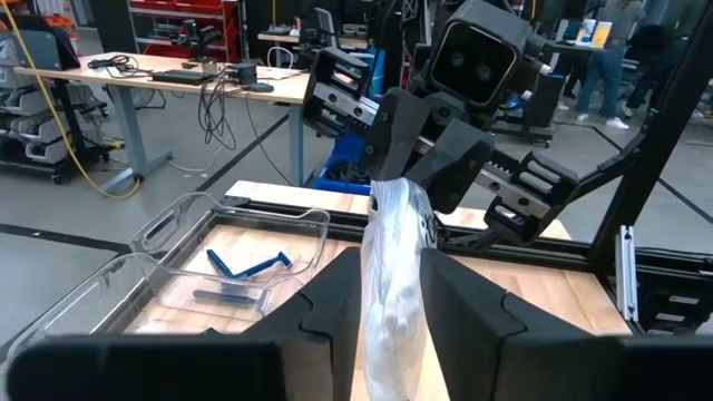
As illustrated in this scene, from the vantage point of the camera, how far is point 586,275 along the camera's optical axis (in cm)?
64.7

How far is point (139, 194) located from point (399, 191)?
271.5 cm

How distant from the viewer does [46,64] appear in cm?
196.1

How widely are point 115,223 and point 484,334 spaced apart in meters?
2.51

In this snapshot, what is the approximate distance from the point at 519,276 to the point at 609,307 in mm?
141

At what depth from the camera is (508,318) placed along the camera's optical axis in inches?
2.49

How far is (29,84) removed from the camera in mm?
2148

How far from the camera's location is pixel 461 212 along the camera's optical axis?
2.655 feet

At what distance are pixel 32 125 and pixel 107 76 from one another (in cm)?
78.5

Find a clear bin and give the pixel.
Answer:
[178, 240]

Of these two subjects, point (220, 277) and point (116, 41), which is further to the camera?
point (116, 41)

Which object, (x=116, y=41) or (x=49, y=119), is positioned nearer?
(x=49, y=119)

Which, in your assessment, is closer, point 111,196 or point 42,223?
point 42,223

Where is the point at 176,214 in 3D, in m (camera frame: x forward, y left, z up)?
(0.581, 0.296, -0.017)

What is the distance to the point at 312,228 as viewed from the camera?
70.4cm

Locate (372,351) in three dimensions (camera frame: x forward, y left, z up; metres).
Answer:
(0.109, -0.004, -0.045)

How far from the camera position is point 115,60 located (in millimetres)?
2170

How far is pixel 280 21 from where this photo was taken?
4.32m
